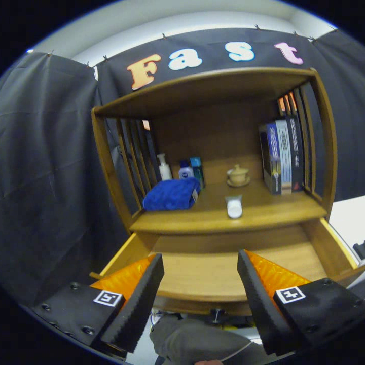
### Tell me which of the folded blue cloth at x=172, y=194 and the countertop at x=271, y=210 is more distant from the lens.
the folded blue cloth

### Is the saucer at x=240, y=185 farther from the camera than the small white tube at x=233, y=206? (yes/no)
yes

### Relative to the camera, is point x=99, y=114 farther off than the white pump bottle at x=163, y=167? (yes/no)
no

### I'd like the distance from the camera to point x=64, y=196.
71.9 cm

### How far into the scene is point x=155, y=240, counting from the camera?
52.3 cm

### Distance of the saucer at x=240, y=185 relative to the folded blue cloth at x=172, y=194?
26.4 cm

